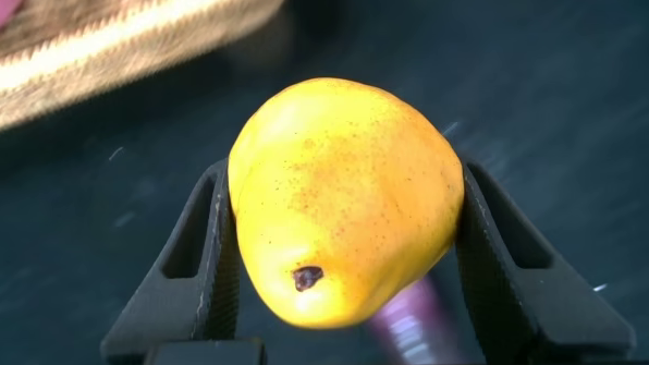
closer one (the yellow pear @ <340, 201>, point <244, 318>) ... The yellow pear @ <340, 201>
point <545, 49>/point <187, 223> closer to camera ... Point <187, 223>
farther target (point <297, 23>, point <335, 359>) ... Point <335, 359>
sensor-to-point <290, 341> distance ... 222 millimeters
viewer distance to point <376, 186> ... 87 millimeters
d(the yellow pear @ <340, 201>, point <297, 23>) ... 140 millimeters
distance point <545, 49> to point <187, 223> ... 245 millimeters
